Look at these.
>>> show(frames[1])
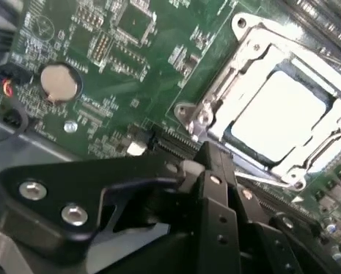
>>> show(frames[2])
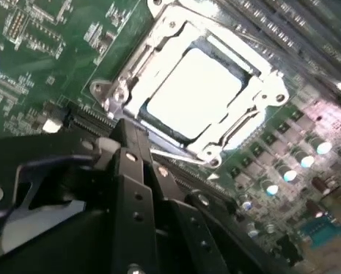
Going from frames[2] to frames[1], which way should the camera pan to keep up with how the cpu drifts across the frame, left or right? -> right
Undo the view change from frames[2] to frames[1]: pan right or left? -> right
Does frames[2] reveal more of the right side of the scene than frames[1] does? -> yes
